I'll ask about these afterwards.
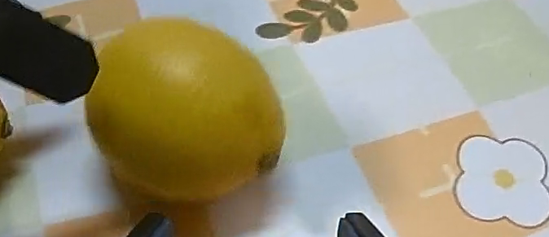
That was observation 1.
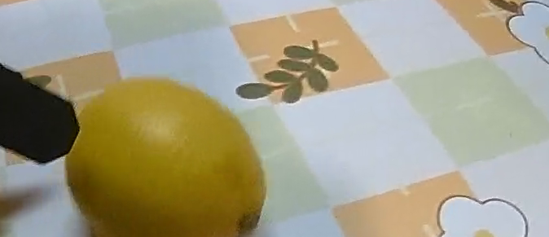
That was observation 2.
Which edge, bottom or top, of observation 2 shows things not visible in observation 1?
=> top
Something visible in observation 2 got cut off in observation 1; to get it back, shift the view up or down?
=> up
